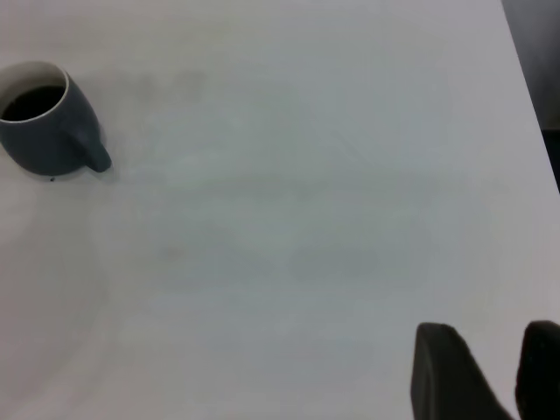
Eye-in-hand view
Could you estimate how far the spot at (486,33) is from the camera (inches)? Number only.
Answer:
26.5
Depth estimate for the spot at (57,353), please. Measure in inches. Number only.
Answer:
18.3
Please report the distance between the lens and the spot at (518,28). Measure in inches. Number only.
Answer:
40.4
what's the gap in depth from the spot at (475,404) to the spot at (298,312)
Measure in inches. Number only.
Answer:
15.7
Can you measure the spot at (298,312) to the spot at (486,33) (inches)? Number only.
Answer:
17.3
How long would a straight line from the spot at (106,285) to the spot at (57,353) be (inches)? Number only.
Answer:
2.8
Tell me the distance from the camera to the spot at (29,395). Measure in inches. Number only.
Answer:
17.6
